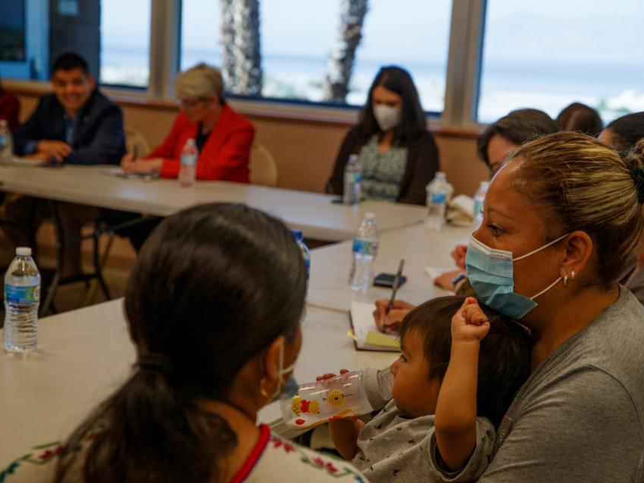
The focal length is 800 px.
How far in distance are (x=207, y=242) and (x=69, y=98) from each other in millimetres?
4316

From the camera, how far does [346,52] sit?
539 centimetres

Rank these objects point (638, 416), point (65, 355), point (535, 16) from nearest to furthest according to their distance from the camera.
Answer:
1. point (638, 416)
2. point (65, 355)
3. point (535, 16)

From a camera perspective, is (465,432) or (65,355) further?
(65,355)

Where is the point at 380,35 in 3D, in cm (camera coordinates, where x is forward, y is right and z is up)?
(526, 38, 136)

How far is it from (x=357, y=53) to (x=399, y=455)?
4.28 m

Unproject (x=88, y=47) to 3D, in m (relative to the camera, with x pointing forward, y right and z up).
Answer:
(6.20, -1.82, 1.51)

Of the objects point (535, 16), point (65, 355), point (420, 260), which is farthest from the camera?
point (535, 16)

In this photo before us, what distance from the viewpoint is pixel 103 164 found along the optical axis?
483cm

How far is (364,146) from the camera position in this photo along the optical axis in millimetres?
4682

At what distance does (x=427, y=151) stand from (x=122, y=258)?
261 cm

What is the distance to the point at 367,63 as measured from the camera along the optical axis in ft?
17.5

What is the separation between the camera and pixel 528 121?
2963 millimetres

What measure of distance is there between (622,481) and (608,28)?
160 inches

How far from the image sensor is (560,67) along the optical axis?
486 cm

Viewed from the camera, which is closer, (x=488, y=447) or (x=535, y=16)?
(x=488, y=447)

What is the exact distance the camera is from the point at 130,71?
6.12m

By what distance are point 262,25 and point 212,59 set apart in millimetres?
484

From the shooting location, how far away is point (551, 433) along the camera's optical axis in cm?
118

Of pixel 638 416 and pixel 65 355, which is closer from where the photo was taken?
pixel 638 416

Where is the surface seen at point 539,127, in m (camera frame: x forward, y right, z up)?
(2.89, 0.79, 0.41)

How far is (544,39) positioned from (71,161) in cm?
294

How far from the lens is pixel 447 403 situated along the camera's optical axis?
1.27 meters
